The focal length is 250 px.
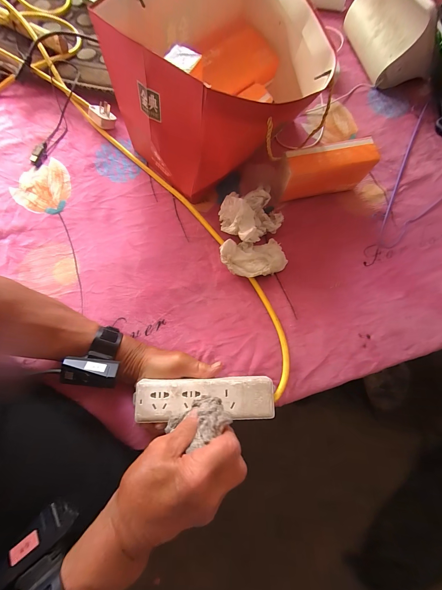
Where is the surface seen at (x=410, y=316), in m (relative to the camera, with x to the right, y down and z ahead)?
(0.314, 0.037, 0.412)

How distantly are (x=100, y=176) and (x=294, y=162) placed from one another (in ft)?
1.193

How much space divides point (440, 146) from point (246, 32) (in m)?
0.451

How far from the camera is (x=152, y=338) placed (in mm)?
406

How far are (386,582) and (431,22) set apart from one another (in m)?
1.473

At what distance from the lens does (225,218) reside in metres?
0.420

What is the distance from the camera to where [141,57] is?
0.997 feet

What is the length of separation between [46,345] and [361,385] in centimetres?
109.4

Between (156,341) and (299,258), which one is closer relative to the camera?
(156,341)

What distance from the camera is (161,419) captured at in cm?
32.5

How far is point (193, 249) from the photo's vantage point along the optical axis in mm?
444

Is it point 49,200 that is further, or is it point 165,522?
point 49,200

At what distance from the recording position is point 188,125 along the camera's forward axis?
0.356 m

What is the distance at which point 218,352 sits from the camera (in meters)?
0.394

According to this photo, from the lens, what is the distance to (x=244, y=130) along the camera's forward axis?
0.340 meters

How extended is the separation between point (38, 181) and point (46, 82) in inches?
9.00

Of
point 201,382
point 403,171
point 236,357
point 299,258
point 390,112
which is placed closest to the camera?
point 201,382

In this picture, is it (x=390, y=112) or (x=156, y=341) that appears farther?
(x=390, y=112)

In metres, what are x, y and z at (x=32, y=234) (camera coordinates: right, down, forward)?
(-0.338, -0.108, 0.441)

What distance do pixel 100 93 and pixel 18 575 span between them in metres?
0.727

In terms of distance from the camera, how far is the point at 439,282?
43.2 cm

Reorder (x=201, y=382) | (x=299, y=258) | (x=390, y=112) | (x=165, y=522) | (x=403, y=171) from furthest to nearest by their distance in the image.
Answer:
(x=390, y=112), (x=403, y=171), (x=299, y=258), (x=201, y=382), (x=165, y=522)

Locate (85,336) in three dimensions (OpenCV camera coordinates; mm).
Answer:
(-188, 58, 339)
